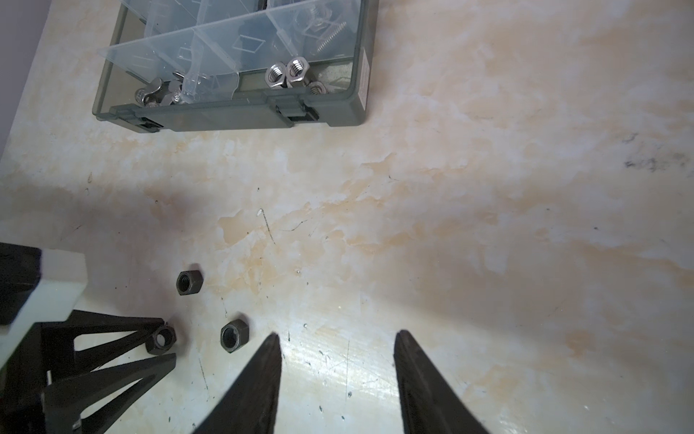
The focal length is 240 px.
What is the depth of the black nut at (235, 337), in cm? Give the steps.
Real size ~ 2.1 cm
Edges: (227, 324), (241, 346)
Size in the image = sqrt((241 - 227)**2 + (346 - 324)**2) = 26 px
Distance = focal length * real size / size in the image = 240 * 2.1 / 26 = 19.4 cm
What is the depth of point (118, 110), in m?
0.25
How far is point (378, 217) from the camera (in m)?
0.19
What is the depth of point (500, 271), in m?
0.16
